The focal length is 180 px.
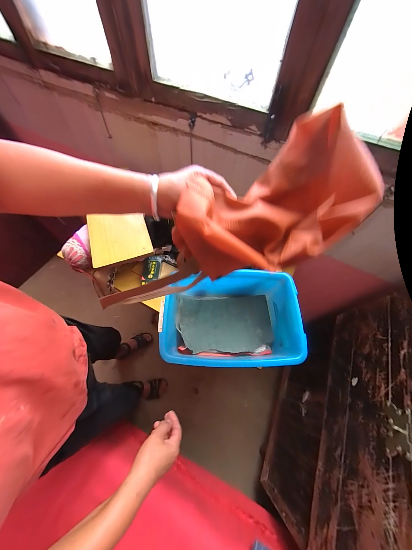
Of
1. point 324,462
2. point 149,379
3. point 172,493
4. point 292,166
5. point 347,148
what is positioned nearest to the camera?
point 347,148

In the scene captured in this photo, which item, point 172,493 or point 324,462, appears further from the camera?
point 172,493

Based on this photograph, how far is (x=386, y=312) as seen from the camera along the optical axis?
54.8cm

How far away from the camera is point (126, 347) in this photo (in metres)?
1.094

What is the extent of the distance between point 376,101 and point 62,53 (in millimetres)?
855

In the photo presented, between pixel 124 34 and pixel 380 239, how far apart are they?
31.82 inches

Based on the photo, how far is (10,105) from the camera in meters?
0.763

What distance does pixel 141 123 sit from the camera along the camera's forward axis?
0.609 meters

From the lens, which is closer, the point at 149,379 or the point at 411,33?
the point at 411,33

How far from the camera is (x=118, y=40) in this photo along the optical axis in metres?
0.426

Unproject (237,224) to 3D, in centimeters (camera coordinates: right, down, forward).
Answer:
(4.6, -7.4, 27.0)

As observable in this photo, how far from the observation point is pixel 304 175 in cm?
26.7

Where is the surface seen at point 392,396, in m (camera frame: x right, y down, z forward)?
(0.442, 0.286, 0.435)

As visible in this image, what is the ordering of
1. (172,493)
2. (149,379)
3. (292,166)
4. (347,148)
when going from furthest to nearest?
(149,379) > (172,493) > (292,166) > (347,148)

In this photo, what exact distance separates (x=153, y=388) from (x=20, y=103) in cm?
146.2

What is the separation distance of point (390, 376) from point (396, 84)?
66.4 centimetres

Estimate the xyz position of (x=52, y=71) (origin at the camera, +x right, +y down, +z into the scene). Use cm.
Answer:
(-49.9, -66.3, 60.1)

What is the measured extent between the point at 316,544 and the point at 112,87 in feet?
4.462

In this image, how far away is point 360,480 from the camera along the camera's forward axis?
42.4cm

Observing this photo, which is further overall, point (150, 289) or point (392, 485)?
point (392, 485)

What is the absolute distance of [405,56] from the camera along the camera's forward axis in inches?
14.16

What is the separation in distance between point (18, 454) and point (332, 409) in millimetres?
762

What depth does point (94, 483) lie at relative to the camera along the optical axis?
0.563 meters
